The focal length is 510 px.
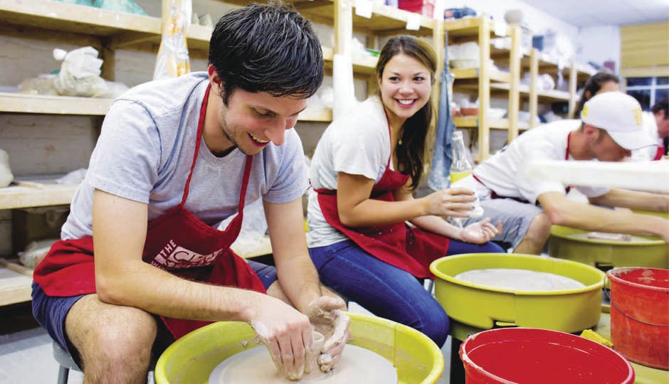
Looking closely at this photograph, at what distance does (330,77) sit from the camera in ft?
13.0

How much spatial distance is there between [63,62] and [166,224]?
142 cm

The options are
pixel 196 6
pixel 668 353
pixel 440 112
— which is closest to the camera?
pixel 668 353

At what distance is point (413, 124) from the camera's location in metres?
2.09

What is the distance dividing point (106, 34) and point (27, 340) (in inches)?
61.7

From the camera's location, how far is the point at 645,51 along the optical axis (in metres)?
8.75

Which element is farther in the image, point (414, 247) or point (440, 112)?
point (440, 112)

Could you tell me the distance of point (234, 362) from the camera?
1.21 metres

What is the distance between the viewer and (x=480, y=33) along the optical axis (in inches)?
163

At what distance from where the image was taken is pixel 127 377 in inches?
39.2

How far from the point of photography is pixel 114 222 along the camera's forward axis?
106 centimetres

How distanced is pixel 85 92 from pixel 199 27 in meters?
0.64

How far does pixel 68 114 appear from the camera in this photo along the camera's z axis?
241 cm

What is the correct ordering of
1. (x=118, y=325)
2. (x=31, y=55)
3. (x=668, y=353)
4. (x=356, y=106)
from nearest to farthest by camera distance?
(x=118, y=325), (x=668, y=353), (x=356, y=106), (x=31, y=55)

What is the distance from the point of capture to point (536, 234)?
230 centimetres

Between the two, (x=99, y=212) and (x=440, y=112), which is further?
(x=440, y=112)

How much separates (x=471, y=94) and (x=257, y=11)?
4.86 meters

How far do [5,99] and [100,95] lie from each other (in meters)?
0.40

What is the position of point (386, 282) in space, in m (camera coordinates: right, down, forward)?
(0.17, 0.29, 1.65)

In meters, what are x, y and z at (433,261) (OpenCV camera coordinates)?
(0.37, 0.26, 1.88)

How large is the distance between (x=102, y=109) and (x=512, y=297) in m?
1.87

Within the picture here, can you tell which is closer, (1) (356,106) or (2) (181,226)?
(2) (181,226)

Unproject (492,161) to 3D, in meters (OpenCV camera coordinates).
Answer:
(0.83, -0.16, 2.69)
